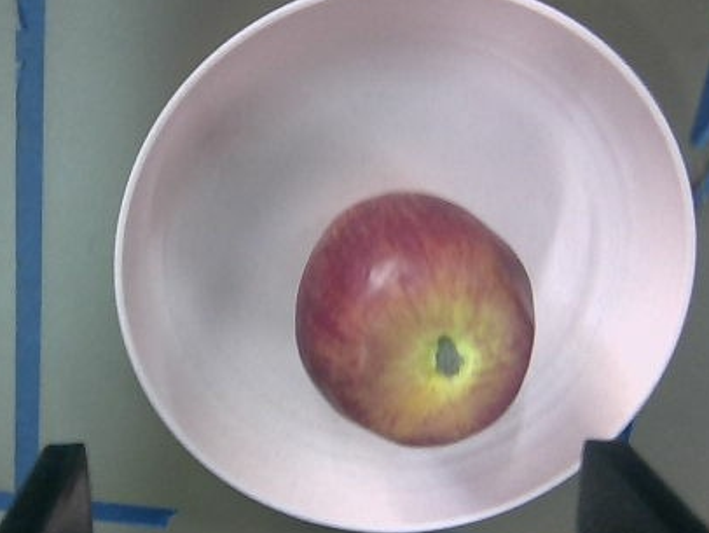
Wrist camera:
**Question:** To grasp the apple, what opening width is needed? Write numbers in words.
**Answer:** Three inches.

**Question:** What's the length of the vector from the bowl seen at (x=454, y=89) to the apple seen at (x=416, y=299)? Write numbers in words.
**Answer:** Three inches.

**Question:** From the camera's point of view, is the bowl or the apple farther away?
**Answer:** The bowl.

